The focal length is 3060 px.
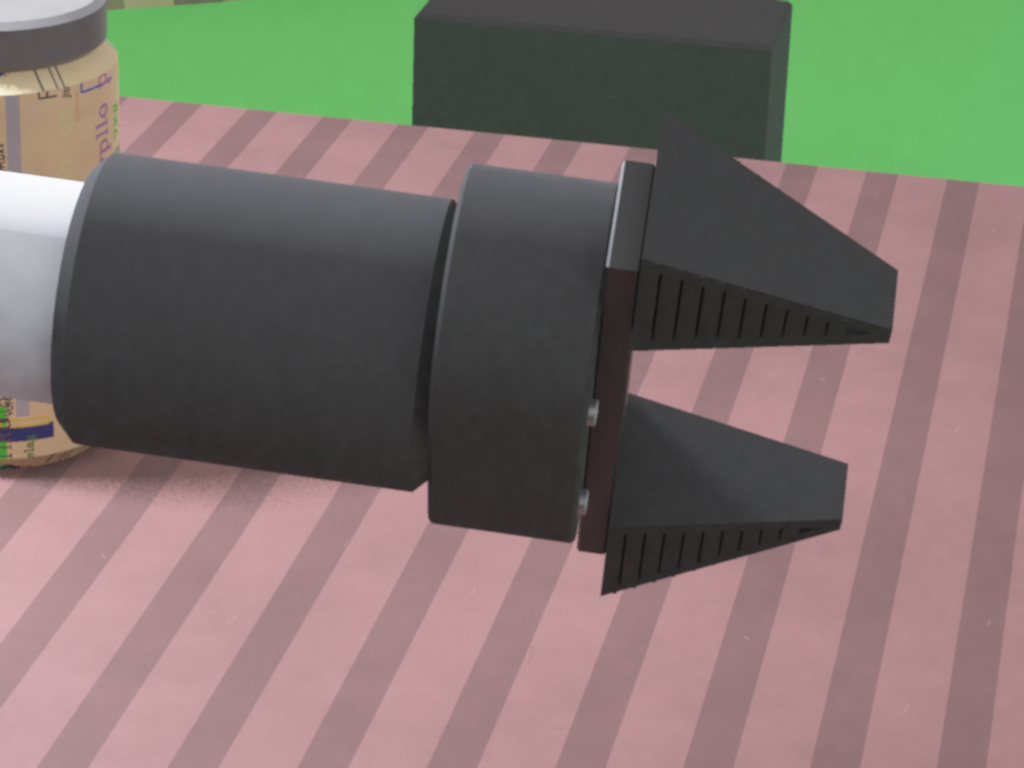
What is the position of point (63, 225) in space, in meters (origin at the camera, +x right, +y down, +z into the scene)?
(-0.083, -0.029, 0.563)

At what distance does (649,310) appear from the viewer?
1.728ft

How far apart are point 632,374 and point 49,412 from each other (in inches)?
7.86

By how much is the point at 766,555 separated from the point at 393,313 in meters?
0.354

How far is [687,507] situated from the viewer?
599mm

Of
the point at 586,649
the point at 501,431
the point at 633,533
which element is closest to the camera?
the point at 501,431

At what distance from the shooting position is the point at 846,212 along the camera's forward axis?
1.151 m

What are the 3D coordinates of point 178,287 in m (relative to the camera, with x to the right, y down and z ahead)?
(-0.060, -0.017, 0.551)

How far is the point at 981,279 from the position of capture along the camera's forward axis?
109.2 centimetres

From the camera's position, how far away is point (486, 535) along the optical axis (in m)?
0.891

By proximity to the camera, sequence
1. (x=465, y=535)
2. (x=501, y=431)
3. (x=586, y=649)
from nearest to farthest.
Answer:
(x=501, y=431) → (x=586, y=649) → (x=465, y=535)

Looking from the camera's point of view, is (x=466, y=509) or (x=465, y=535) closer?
(x=466, y=509)

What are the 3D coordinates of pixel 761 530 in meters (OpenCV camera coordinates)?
(0.050, 0.029, 0.608)

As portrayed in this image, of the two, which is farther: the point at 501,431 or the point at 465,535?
the point at 465,535

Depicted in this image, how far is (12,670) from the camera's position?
80.8 cm

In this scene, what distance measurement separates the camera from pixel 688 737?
0.788 meters

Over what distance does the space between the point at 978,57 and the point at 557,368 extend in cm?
387.1

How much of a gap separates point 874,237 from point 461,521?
22.43 inches

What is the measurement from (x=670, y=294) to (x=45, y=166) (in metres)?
0.396

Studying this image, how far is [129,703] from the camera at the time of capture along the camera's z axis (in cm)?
79.4

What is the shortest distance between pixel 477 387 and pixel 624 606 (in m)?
0.320

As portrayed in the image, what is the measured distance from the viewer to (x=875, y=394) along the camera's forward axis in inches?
39.17

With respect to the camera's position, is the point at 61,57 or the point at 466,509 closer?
the point at 466,509
